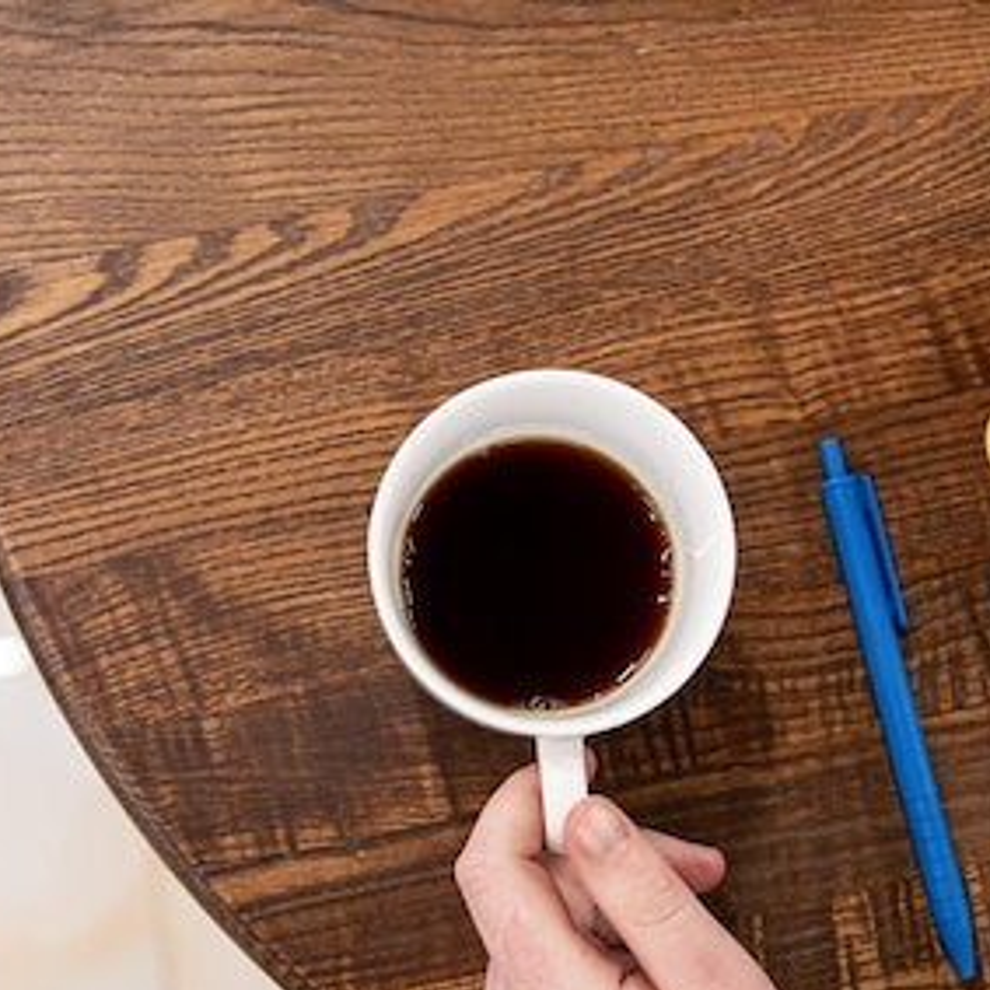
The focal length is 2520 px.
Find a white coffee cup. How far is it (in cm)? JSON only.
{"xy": [641, 463], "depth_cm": 60.5}
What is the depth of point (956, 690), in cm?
63.2
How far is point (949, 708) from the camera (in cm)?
63.1
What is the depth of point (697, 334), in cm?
62.9
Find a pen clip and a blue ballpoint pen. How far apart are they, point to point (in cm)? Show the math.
Pen clip: pixel (883, 547), depth: about 62.8 cm
Blue ballpoint pen: pixel (897, 690), depth: about 62.3 cm
Difference in the image plane: about 3.6 cm
Depth difference = 62.8 - 62.3 = 0.5 cm
Straight-line distance = sqrt(difference in the image plane^2 + depth difference^2) = sqrt(3.6^2 + 0.5^2) = 3.6 cm
